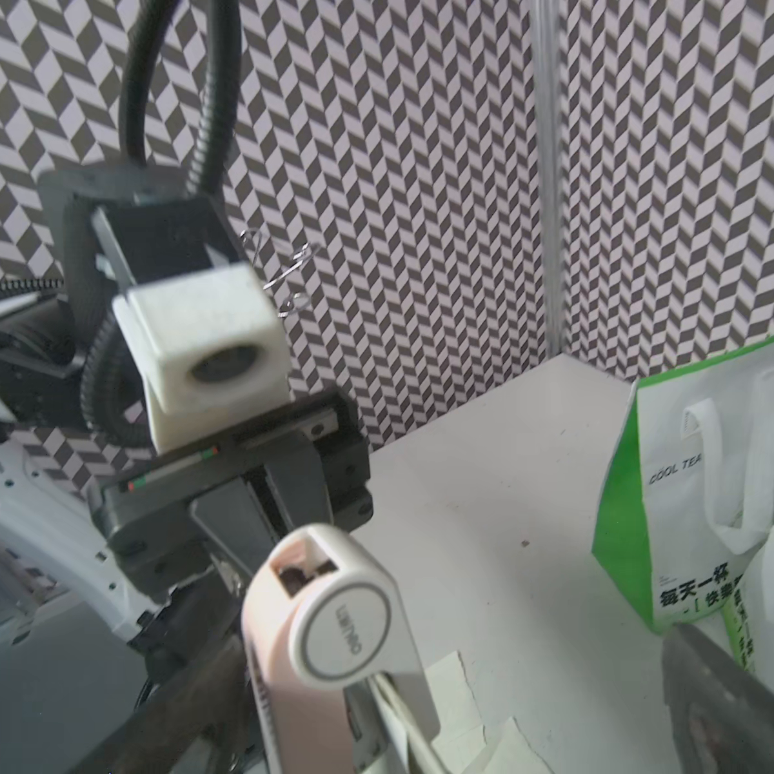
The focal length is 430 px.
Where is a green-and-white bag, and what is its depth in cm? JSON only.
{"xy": [713, 455], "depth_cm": 37.9}
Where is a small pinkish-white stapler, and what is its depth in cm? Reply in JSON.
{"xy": [326, 633], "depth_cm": 8.8}
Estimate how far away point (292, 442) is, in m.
0.175
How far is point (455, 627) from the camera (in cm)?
48.7
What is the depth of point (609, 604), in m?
0.477
